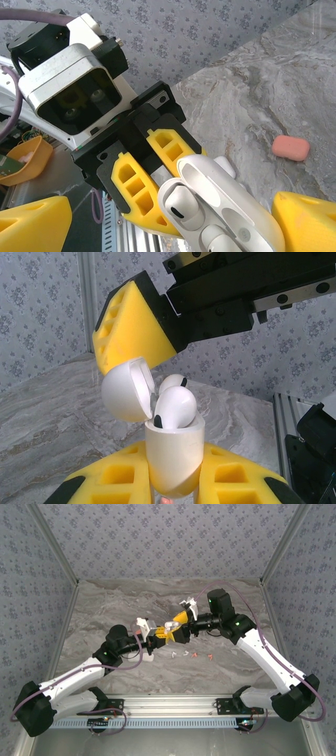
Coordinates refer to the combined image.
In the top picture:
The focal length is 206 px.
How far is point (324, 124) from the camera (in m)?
0.393
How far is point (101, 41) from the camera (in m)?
0.120
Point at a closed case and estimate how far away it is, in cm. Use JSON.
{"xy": [291, 148], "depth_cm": 37.5}
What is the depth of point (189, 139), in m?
0.137
